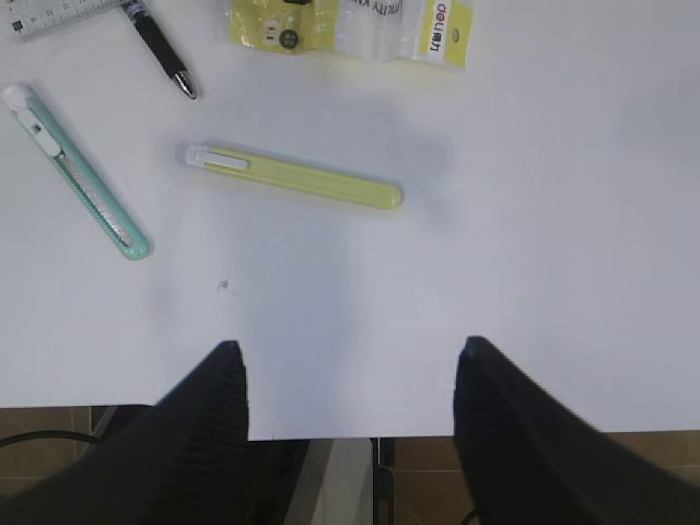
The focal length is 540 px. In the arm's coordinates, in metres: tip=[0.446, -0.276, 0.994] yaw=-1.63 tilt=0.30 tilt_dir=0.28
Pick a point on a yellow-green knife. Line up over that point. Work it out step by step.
Yellow-green knife: at (248, 166)
Spot straight below the gripper: (375, 236)
Gap right in the picture ≈ -0.075 m
Gap up in the picture ≈ 0.042 m
Picture right, in the arm's axes = (cos(yaw), sin(yaw)) = (cos(-1.63), sin(-1.63)) = (-0.059, -0.998)
Picture up, in the arm's axes = (-sin(yaw), cos(yaw)) = (0.998, -0.059)
Move = gap right × picture right + gap up × picture up = -0.075 × (-0.059, -0.998) + 0.042 × (0.998, -0.059) = (0.046, 0.072) m
Goal = tip + move = (0.446, -0.276) + (0.046, 0.072) = (0.492, -0.204) m
Length of the move = √(0.046² + 0.072²) = 0.085 m
Lined up before the move (within 0.02 m)? 0.085 ≥ 0.02, so no
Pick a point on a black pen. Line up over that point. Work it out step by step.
Black pen: at (164, 49)
Spot straight below the gripper: (375, 236)
Gap right in the picture ≈ -0.125 m
Gap up in the picture ≈ 0.110 m
Picture right, in the arm's axes = (cos(yaw), sin(yaw)) = (cos(-1.63), sin(-1.63)) = (-0.059, -0.998)
Picture up, in the arm's axes = (-sin(yaw), cos(yaw)) = (0.998, -0.059)
Move = gap right × picture right + gap up × picture up = -0.125 × (-0.059, -0.998) + 0.110 × (0.998, -0.059) = (0.117, 0.118) m
Goal = tip + move = (0.446, -0.276) + (0.117, 0.118) = (0.563, -0.158) m
Length of the move = √(0.117² + 0.118²) = 0.166 m
Lined up before the move (within 0.02 m)? 0.166 ≥ 0.02, so no
